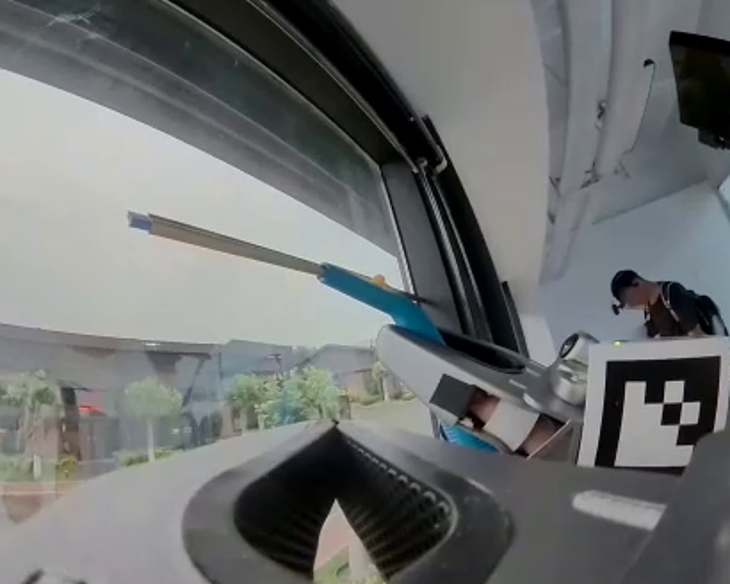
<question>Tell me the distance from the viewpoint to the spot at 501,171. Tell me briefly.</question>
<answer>The depth of the spot at 501,171 is 691 millimeters.</answer>
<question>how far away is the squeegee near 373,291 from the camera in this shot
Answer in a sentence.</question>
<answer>The camera sees the squeegee near 373,291 at a depth of 192 millimeters.</answer>
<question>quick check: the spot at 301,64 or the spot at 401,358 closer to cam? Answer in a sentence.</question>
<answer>Comparing the spot at 301,64 with the spot at 401,358, the nearer to the camera is the spot at 401,358.</answer>
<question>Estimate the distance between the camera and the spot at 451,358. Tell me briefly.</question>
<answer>The depth of the spot at 451,358 is 140 millimeters.</answer>
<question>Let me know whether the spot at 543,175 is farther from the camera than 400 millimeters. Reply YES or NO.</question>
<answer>YES</answer>
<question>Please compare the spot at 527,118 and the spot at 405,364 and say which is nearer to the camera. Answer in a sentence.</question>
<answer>From the camera's viewpoint, the closer of the spot at 527,118 and the spot at 405,364 is the spot at 405,364.</answer>
